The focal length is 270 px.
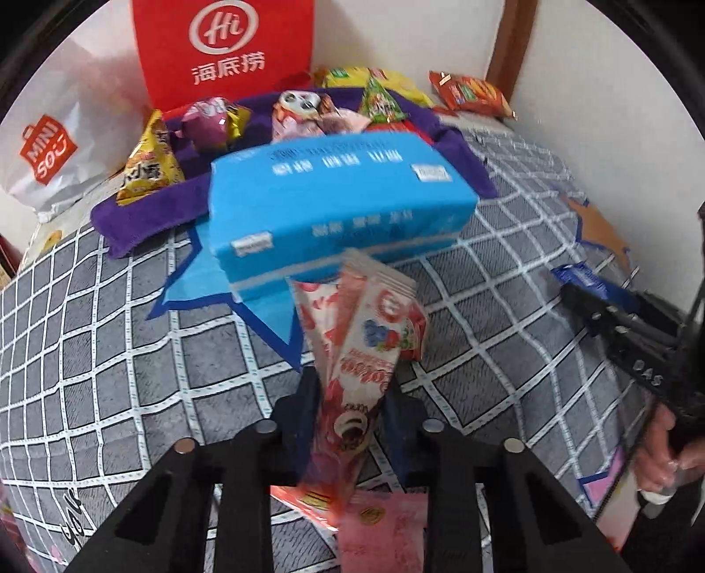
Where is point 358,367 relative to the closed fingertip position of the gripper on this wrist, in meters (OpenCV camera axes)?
(0.004, -0.011, -0.029)

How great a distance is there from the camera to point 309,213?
12.3 cm

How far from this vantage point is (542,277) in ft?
0.62

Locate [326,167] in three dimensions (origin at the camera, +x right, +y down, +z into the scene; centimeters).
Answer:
(-1.2, -7.7, 13.6)

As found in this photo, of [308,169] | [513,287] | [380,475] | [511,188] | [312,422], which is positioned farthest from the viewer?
[511,188]

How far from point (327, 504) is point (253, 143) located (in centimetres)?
32.1

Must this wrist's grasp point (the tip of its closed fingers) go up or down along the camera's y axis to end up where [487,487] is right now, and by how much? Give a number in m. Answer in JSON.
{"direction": "down", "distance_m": 0.020}

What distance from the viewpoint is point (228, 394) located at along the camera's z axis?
0.428 ft

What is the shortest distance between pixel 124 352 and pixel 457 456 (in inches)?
7.54

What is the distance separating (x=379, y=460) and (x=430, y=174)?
0.16 metres

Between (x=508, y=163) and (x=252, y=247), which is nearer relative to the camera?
(x=252, y=247)

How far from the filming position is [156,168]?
0.533ft

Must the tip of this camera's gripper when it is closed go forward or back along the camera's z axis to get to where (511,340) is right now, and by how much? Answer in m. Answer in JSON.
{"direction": "forward", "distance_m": 0.026}

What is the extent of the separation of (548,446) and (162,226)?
1.022 ft

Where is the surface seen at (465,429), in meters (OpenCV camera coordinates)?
(0.062, 0.065, 0.124)

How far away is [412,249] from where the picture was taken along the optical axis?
0.17 metres

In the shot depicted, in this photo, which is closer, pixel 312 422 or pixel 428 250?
pixel 312 422

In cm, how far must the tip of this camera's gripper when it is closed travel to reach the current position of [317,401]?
3.4

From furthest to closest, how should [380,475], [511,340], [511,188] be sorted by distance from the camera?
[511,188]
[511,340]
[380,475]

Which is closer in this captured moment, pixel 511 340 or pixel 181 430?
pixel 181 430

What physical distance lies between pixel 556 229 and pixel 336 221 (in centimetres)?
25.3

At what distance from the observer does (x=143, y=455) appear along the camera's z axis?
0.10 m

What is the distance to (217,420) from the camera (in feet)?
0.40

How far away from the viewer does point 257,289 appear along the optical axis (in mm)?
151

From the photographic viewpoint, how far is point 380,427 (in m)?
0.12

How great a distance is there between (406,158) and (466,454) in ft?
0.52

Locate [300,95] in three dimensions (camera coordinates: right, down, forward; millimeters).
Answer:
(-42, -190, 186)
